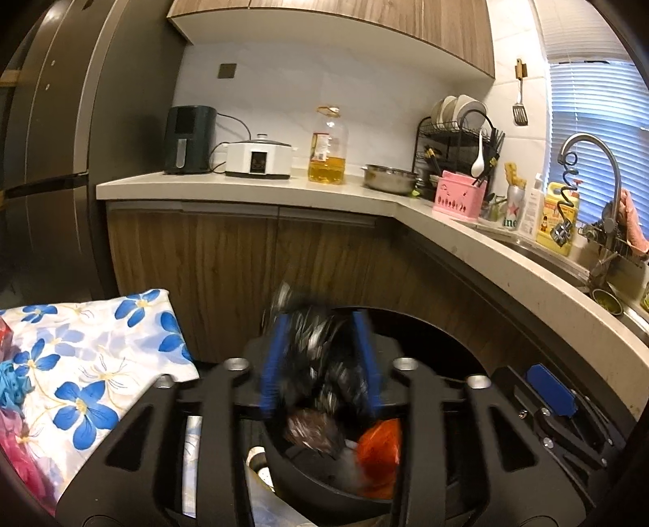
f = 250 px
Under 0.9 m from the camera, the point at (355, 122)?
no
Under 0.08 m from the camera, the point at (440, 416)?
yes
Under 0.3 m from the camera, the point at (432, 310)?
no
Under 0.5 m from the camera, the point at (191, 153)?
no
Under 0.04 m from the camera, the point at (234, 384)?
no
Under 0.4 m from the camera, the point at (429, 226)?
no
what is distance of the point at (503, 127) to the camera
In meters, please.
approximately 0.786 m
